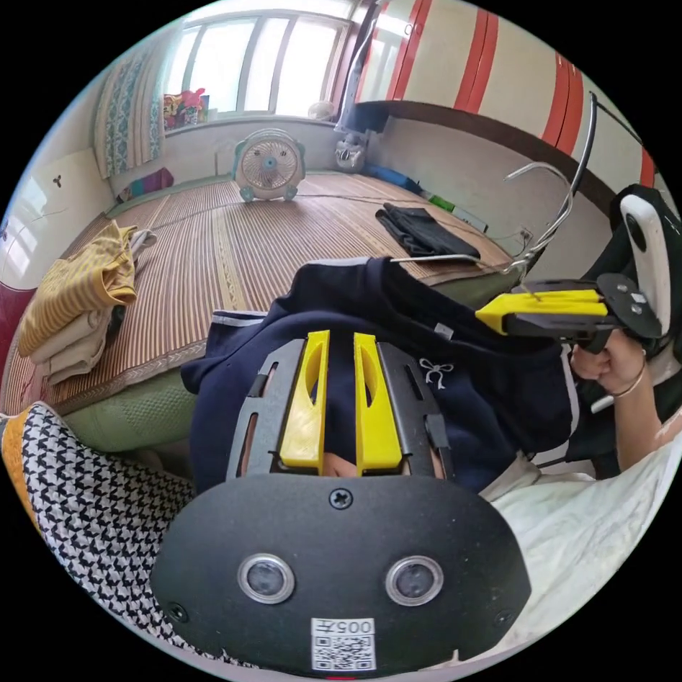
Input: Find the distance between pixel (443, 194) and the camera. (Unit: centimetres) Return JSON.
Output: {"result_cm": 153.5}
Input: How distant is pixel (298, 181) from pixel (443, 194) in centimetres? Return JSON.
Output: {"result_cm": 152.1}
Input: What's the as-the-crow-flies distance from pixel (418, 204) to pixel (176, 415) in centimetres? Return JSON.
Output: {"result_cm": 184.8}
